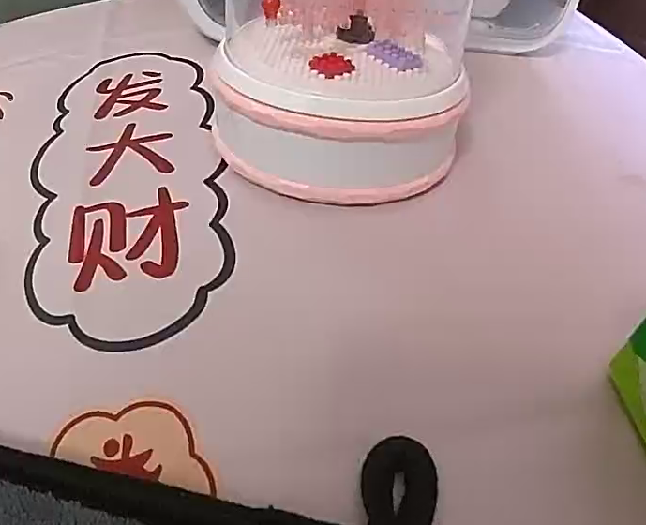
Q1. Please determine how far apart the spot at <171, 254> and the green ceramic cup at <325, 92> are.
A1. not visible

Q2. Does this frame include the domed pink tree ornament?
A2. yes

